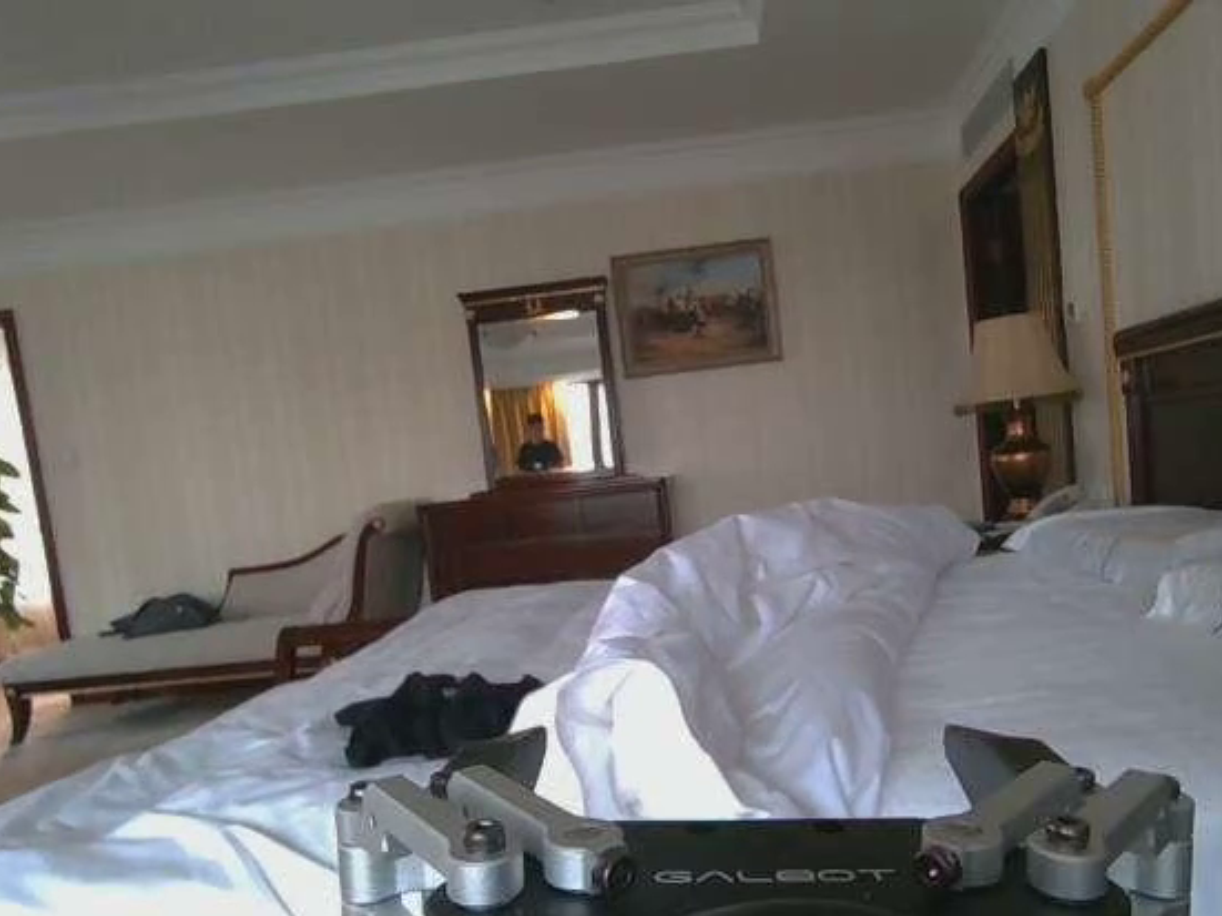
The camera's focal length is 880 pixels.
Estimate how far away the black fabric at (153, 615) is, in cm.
405.5
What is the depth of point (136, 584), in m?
4.467
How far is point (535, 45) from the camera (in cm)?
321.1
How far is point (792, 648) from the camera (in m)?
1.094
